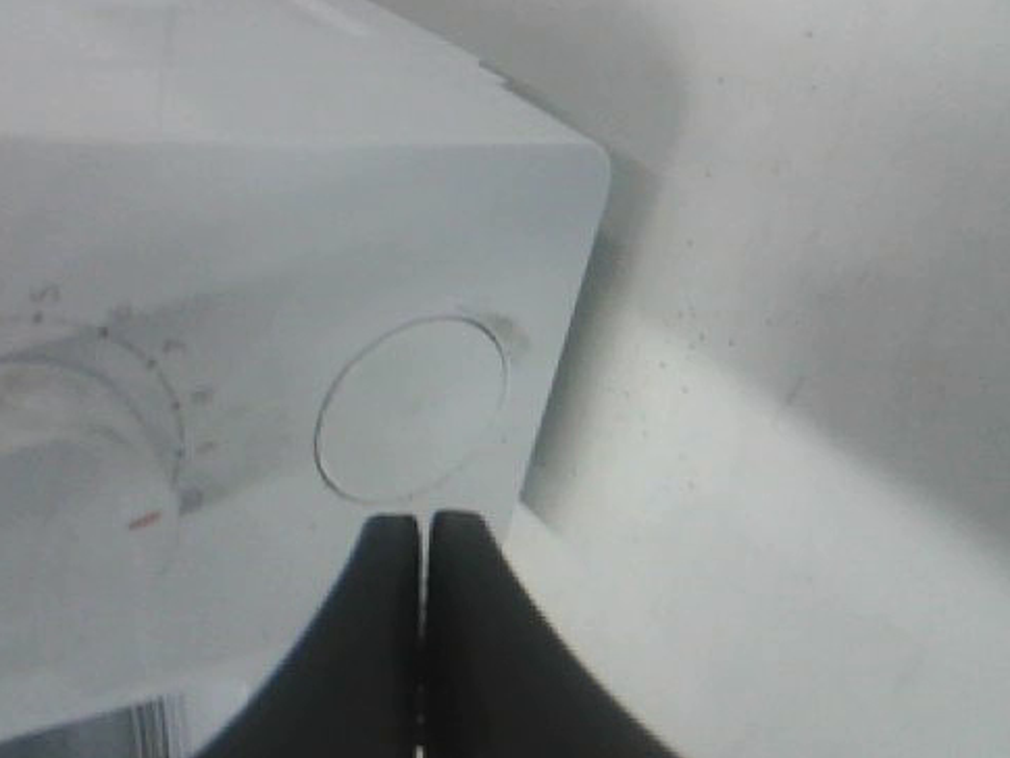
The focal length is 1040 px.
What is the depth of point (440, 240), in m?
0.151
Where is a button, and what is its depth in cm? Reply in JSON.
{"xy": [409, 407], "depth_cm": 16.4}
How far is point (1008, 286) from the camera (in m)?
0.129
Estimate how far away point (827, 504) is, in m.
0.154
